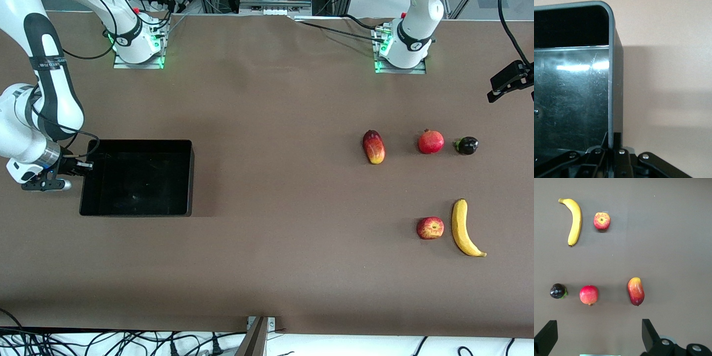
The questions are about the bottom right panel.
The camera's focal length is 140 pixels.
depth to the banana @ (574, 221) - 55.9 centimeters
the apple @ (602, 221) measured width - 6.3 centimeters
